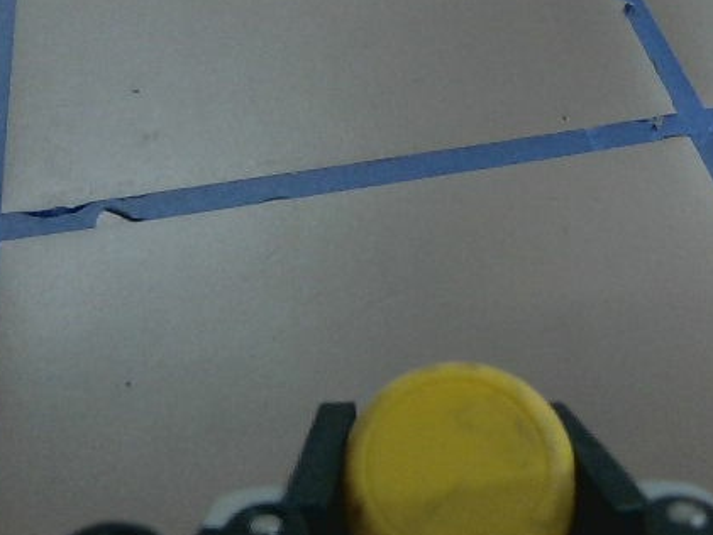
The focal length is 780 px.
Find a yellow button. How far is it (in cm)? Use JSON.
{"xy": [458, 451], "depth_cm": 13.1}
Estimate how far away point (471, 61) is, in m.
0.293
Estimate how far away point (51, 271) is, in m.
0.239
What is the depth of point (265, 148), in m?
0.268
